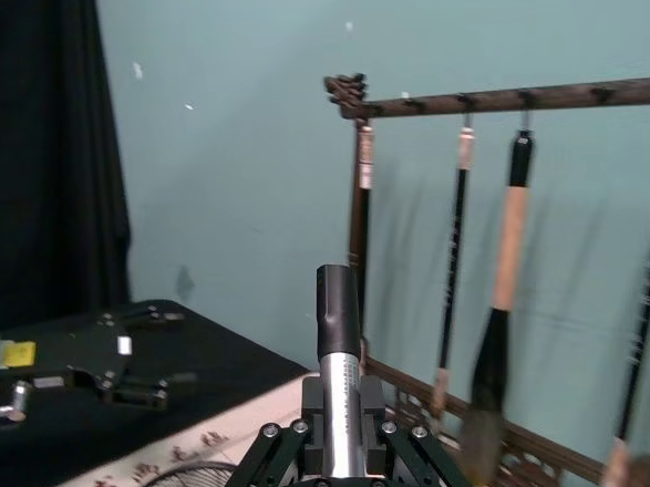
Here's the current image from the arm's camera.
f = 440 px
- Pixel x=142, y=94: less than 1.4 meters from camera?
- Yep.
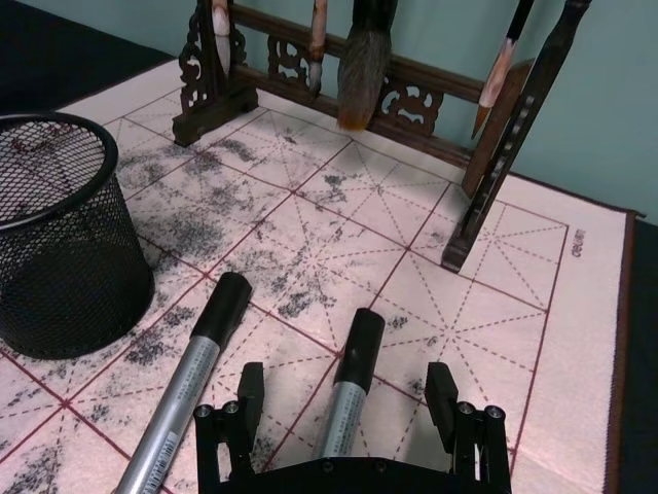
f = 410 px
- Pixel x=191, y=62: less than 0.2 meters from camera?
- Nope.
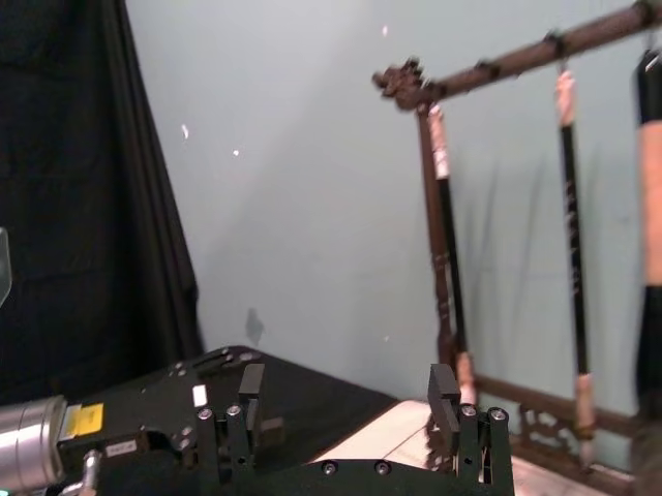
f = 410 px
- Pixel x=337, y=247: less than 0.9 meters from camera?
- Yep.
